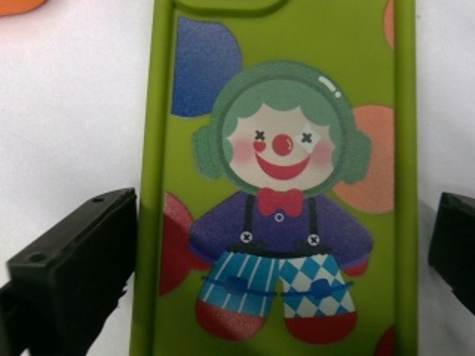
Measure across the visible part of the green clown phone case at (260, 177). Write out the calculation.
Real span ≈ 7.3 cm
Edge pixels: (143, 177), (414, 177)
Apparent span = 414 - 143 = 271 px
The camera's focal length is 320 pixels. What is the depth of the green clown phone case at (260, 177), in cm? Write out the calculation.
Distance = focal length × real span / apparent span = 320 × 7.3 / 271 = 8.6 cm
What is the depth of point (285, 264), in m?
0.084
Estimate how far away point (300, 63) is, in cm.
8.9
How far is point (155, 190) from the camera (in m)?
0.087
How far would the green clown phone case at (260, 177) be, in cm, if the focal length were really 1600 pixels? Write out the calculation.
Distance = focal length × real span / apparent span = 1600 × 7.3 / 271 = 43.1 cm
